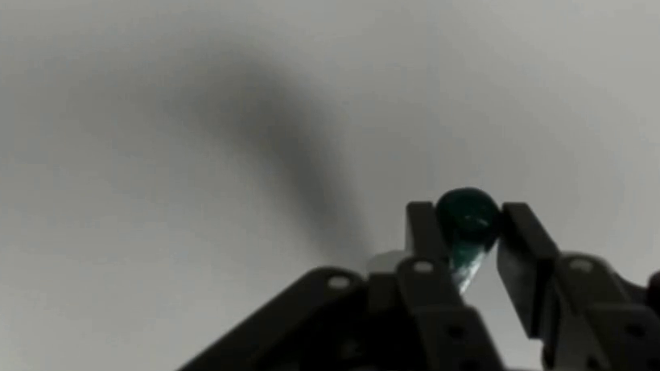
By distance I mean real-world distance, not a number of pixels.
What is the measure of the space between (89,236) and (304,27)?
114 millimetres

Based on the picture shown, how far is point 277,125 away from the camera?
22.3 centimetres

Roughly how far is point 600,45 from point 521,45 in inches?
1.23

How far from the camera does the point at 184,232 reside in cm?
23.4

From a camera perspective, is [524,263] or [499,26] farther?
[499,26]

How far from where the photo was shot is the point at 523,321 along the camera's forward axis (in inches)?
5.68

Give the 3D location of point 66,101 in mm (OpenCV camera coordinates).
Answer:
(-93, -30, 216)

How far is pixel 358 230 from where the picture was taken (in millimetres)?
237

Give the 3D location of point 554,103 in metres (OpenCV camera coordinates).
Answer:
(0.088, -0.032, 0.225)

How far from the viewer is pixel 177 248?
0.773 feet

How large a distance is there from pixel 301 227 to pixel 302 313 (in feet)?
0.411

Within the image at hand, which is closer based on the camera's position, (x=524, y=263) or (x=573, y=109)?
(x=524, y=263)

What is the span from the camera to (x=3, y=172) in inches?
8.77

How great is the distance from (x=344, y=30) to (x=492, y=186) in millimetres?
85

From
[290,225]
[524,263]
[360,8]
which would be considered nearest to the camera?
[524,263]

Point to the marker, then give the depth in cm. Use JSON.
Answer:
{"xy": [468, 214], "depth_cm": 15.9}

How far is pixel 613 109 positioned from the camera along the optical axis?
0.226 m

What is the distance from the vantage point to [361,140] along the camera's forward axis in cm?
22.6
